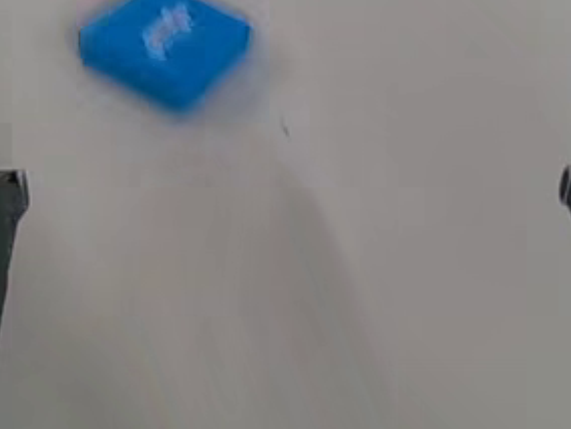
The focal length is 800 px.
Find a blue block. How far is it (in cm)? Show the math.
Pixel: (163, 43)
Opposite edges: (108, 10), (222, 74)
Size in pixels = √((222 - 108)² + (74 - 10)²) = 131 px
True size ≈ 3.4 cm
Depth = focal length × true size / size in pixels = 800 × 3.4 / 131 = 20.8 cm
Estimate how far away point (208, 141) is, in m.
0.191
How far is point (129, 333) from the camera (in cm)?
15.4
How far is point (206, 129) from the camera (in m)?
0.193
